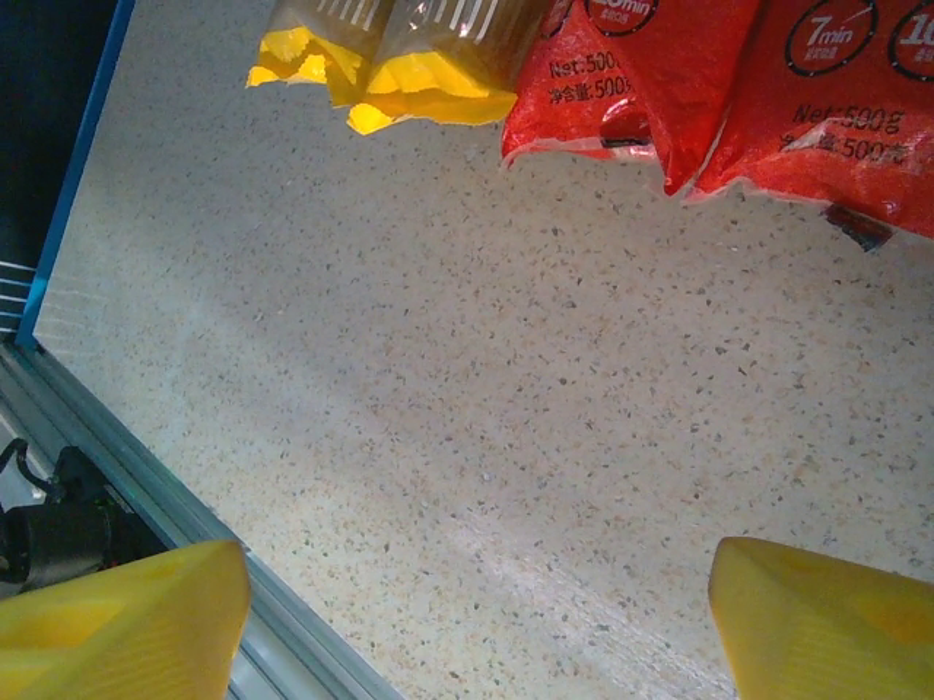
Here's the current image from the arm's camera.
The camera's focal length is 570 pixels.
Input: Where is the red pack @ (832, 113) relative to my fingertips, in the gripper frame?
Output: Right 9.0 centimetres, up 6.4 centimetres and forward 8.7 centimetres
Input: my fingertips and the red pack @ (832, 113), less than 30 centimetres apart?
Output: Yes
